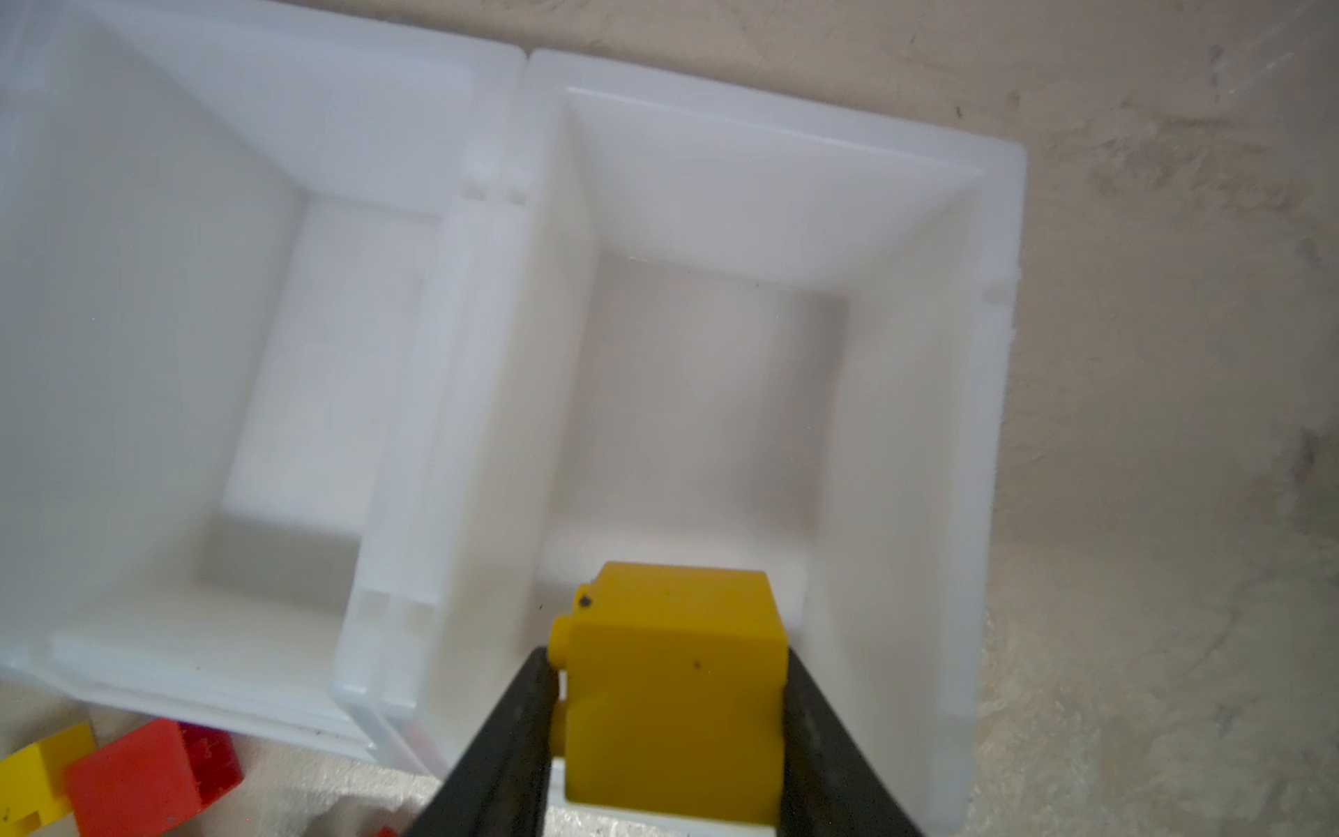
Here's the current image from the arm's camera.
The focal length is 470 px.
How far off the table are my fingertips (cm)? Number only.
8.1

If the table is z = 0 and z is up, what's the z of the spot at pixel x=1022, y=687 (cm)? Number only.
0.0

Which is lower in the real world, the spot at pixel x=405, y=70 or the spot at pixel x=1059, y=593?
spot at pixel x=1059, y=593

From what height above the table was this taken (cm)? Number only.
18.1

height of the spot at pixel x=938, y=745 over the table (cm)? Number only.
7.8

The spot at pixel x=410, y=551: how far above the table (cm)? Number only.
8.0

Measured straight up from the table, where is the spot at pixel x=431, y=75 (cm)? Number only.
7.8

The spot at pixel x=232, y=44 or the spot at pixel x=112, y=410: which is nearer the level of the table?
spot at pixel x=112, y=410

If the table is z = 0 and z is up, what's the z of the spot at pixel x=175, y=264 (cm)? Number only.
4.3

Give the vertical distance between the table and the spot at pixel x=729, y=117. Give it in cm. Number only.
8.1

